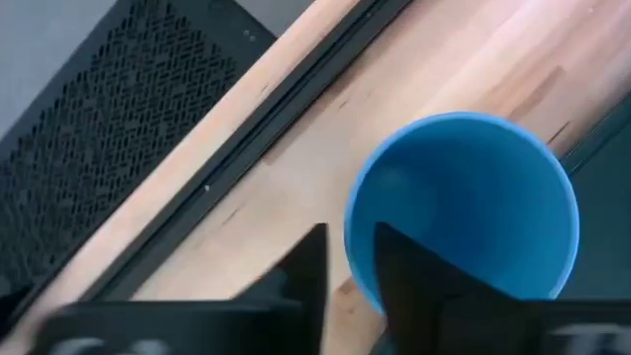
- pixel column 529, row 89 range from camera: 19 centimeters
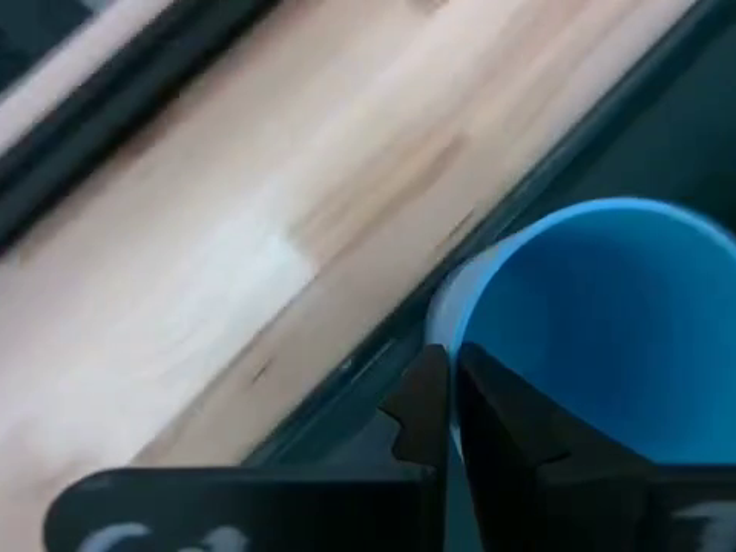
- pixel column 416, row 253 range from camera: 22 centimeters
